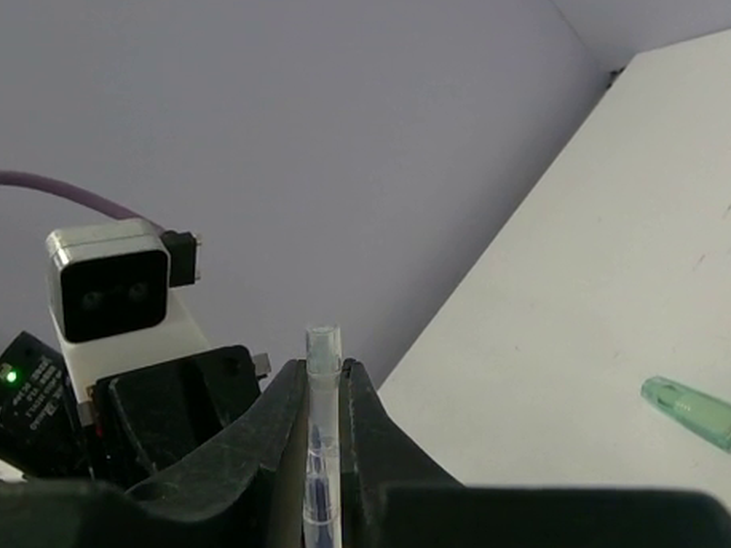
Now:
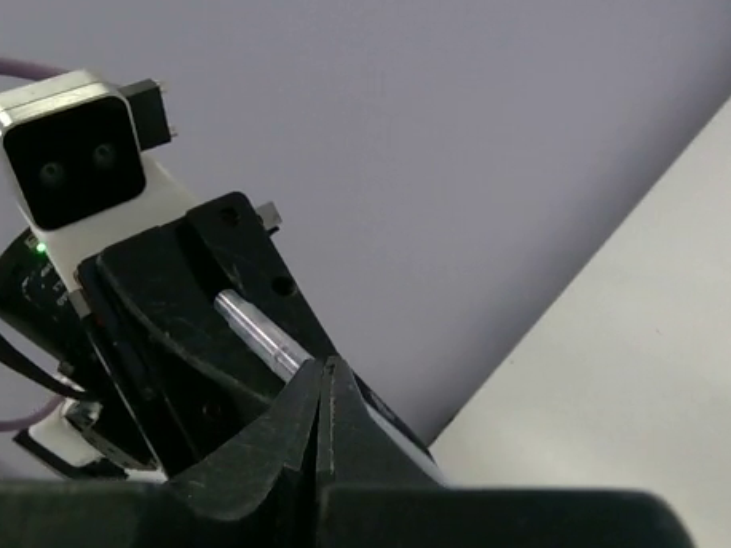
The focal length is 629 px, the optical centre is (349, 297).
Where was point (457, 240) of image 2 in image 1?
[342, 263]
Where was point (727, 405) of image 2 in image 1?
[568, 415]
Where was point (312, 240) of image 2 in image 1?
[201, 270]
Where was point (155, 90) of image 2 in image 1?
moved
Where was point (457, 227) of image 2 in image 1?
[341, 251]
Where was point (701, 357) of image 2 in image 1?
[550, 372]
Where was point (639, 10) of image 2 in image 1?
[499, 47]
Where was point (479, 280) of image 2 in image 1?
[365, 300]
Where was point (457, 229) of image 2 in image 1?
[342, 253]
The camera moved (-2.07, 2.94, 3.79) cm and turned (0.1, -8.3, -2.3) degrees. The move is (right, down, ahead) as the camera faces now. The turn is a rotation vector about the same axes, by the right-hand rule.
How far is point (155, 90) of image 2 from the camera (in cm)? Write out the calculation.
In image 1: it moved, so can't triangulate
Depth ≈ 22.8 cm
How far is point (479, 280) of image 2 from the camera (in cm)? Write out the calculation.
In image 1: (365, 300)
Lens distortion: small
With the camera's turn undone = (365, 300) rotated by (-0.1, 8.3, 2.3) degrees = (457, 304)
Parallax in y = 304 - 280 = 24 px
Pixels from centre = 304 - 297 = 7 px
Depth = (focal length × move down - pixels from centre × move ahead) / parallax = (629 × 2.94 - 7 × 3.79) / 24 = (1849.26 - 26.53) / 24 = 1822.73 / 24 = 75.9 cm
